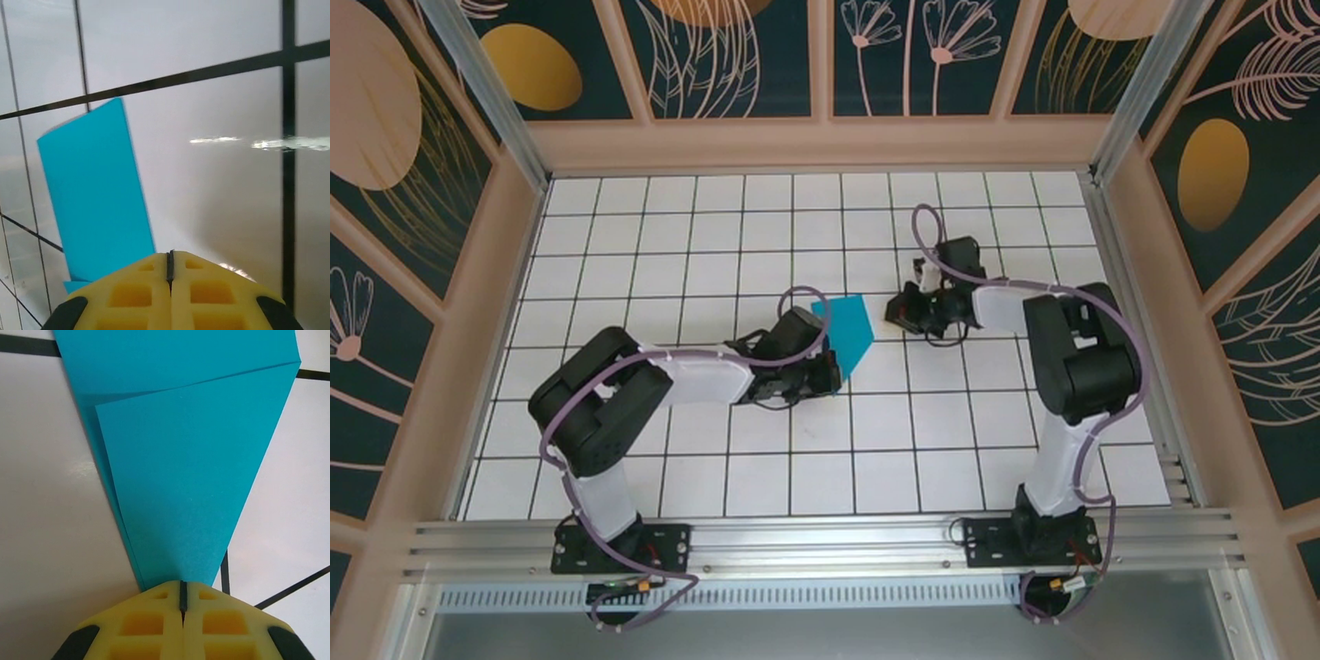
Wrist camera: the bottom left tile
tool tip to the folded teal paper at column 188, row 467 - 0.044 m
